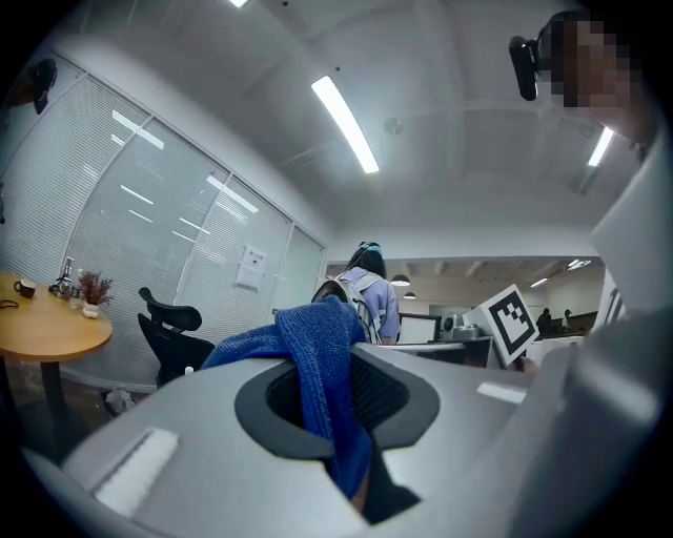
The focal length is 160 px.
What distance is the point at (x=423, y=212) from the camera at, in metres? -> 2.42 metres
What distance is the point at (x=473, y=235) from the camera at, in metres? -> 1.88 metres
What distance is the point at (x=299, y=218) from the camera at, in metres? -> 2.50 metres
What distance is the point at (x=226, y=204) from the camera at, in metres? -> 1.50 metres
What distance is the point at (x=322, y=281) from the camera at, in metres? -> 3.03 metres
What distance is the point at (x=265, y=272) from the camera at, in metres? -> 1.97 metres
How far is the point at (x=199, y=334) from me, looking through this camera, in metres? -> 1.23 metres
